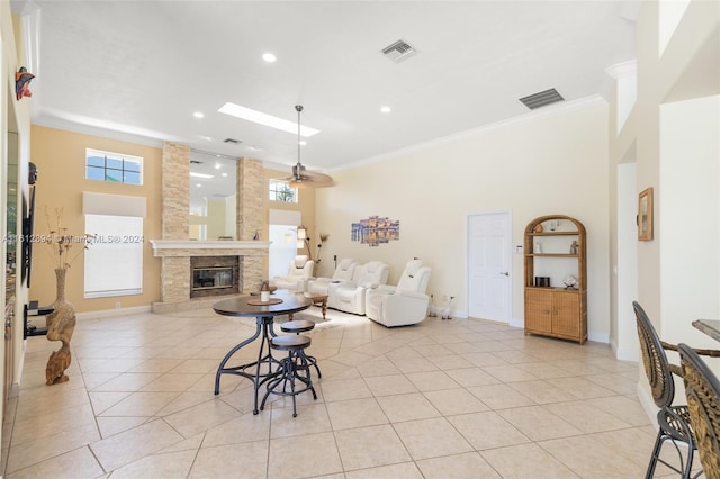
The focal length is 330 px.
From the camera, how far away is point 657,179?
7.95 feet

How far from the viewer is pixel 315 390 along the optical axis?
3.07 metres

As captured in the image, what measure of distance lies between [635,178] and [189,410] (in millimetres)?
5198

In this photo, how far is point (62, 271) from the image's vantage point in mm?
3334

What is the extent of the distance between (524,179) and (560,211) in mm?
782

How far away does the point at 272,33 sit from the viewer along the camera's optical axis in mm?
3324

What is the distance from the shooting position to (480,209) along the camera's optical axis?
5969 mm

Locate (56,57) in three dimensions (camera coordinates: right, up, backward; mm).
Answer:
(-3457, 2072, -3781)

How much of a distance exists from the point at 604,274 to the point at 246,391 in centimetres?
480

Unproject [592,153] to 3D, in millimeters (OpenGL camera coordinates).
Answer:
(3322, 1231, -4742)

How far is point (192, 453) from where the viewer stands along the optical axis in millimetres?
2135

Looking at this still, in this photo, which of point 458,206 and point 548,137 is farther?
point 458,206

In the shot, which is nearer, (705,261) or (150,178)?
(705,261)

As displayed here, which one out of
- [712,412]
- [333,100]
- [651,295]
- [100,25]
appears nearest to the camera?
[712,412]

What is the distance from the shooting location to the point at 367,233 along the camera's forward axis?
809 centimetres

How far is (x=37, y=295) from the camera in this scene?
549 centimetres

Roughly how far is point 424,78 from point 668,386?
387 cm

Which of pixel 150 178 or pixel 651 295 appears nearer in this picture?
pixel 651 295

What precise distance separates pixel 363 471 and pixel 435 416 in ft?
2.82

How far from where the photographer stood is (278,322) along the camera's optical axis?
19.4 feet

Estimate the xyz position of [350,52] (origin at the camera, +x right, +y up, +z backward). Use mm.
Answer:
(-105, 2052, -3633)

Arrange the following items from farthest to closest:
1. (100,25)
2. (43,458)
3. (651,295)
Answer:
(100,25) > (651,295) > (43,458)

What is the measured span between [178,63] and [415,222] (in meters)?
4.86
